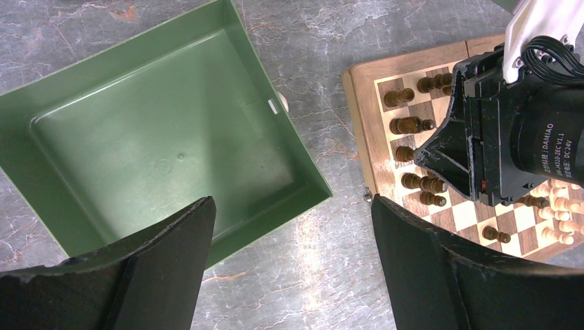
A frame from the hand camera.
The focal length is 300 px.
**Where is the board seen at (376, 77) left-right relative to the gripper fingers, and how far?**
0.083 m right

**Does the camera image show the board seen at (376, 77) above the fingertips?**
yes

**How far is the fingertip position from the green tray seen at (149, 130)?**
0.190 m

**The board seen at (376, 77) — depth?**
0.302 m

